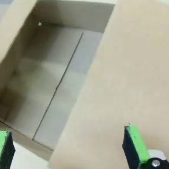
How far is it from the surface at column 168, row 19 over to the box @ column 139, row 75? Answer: 3.5in
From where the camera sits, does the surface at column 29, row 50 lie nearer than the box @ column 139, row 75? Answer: no
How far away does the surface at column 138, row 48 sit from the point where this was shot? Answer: 9.5in
